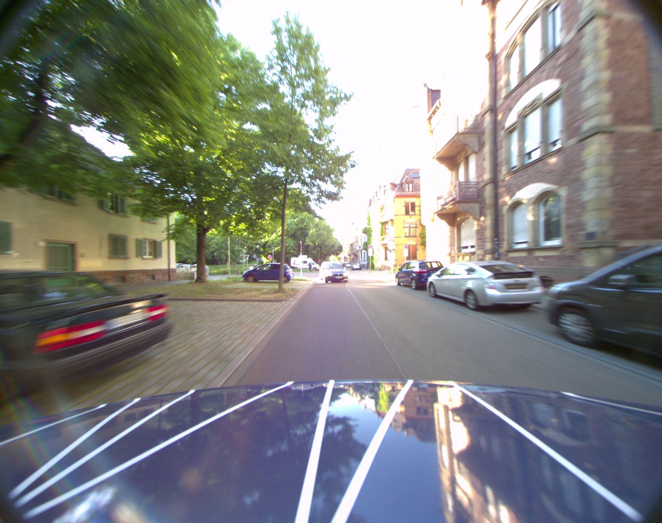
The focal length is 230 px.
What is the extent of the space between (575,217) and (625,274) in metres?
5.82

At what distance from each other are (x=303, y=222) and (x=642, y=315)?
47.4 m

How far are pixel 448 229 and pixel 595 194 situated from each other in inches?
327

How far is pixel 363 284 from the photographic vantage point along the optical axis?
17497 millimetres

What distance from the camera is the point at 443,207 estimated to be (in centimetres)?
1414

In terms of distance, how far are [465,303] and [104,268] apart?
62.1 feet

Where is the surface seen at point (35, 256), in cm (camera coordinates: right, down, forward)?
(-1355, -37, 1059)

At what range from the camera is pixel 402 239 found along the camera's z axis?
3536 cm

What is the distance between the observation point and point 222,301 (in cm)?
948

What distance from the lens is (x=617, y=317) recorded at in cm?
342

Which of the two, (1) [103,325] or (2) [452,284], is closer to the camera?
(1) [103,325]

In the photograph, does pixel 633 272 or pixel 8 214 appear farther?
pixel 8 214

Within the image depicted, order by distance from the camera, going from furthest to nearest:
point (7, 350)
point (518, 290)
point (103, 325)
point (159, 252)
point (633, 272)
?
point (159, 252)
point (518, 290)
point (633, 272)
point (103, 325)
point (7, 350)

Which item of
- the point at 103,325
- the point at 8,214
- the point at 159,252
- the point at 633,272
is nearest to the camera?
the point at 103,325

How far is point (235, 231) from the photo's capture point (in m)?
17.5

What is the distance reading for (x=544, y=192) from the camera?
8.68 metres

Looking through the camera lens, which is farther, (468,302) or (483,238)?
(483,238)

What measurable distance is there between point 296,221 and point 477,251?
39.2 metres

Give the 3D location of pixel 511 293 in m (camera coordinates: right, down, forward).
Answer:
(4.88, 0.81, 6.31)

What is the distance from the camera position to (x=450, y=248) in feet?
49.5

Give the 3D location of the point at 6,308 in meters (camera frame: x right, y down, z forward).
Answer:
(-3.48, 0.48, 2.48)

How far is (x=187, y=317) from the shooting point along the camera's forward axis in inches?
272

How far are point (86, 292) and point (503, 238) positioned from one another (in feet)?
45.1
